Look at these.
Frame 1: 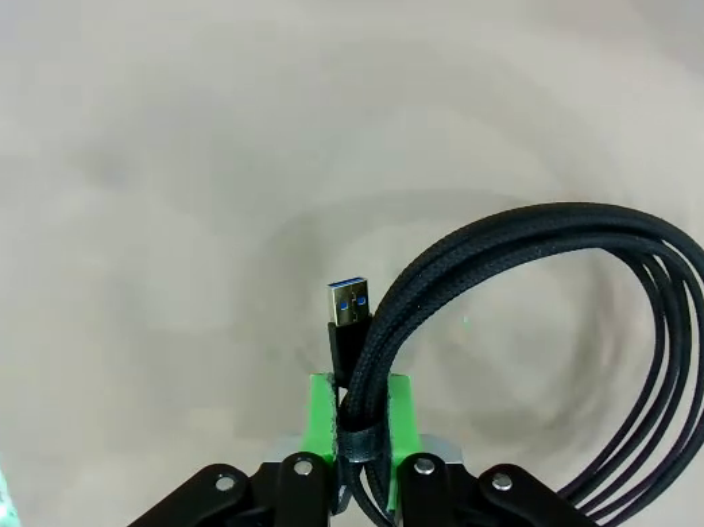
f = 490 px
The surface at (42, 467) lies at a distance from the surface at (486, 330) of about 25.5 centimetres.
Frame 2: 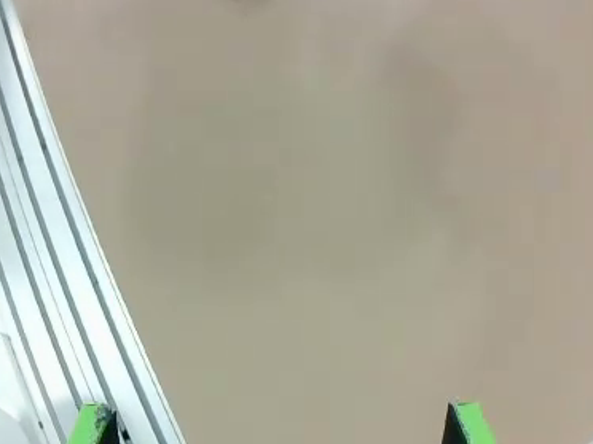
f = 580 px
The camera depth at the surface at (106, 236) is 39.6 centimetres.
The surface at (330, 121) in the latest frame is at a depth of 42.4 centimetres.
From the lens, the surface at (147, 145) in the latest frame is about 41.8 centimetres away.
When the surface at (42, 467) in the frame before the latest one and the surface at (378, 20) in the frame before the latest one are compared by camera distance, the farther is the surface at (42, 467) in the frame before the latest one.
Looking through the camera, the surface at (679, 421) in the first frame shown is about 19.1 centimetres away.
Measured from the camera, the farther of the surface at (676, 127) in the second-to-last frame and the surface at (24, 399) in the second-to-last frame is the surface at (24, 399) in the second-to-last frame.
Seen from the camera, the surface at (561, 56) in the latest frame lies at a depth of 44.9 centimetres.
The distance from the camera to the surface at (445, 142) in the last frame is 42.0 centimetres.
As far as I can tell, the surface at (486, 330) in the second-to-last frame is 19.0 centimetres from the camera.
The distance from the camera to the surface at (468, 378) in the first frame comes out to 19.5 centimetres.
